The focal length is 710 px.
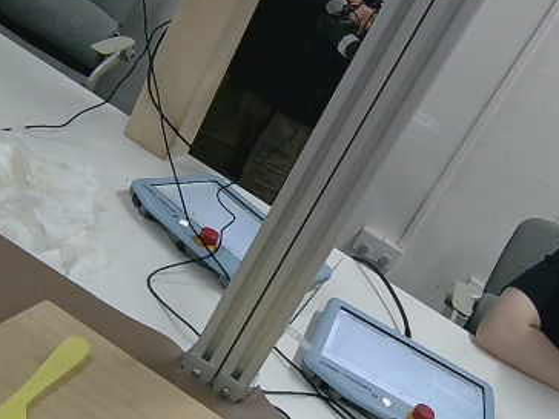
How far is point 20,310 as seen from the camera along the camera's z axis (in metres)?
0.645

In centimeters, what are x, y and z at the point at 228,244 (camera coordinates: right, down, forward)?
(-7.9, 5.5, 110.2)

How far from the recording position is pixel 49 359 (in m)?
0.574

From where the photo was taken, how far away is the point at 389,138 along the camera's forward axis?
554 mm

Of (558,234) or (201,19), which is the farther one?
(558,234)

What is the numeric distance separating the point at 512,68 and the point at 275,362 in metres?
1.730

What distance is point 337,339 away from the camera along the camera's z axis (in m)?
1.009

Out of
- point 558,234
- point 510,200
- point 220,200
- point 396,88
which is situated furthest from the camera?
point 510,200

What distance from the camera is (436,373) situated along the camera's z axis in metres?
1.054

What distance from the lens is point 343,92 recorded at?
556mm

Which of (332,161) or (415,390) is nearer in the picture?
(332,161)

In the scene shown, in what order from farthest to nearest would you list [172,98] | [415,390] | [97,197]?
[172,98] → [97,197] → [415,390]

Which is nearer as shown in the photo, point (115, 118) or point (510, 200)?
point (115, 118)

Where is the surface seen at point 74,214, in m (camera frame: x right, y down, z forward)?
(-0.269, 0.007, 0.966)

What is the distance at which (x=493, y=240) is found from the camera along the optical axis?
2503 mm

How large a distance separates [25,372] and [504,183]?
212.7 centimetres

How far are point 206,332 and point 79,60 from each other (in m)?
1.969

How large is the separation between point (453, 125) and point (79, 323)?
2.001 meters

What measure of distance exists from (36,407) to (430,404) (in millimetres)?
602

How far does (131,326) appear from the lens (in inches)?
27.04

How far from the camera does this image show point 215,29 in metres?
1.249

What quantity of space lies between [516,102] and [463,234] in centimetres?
50.2

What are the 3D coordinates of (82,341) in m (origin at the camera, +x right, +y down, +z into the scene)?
(-0.165, 0.111, 0.606)
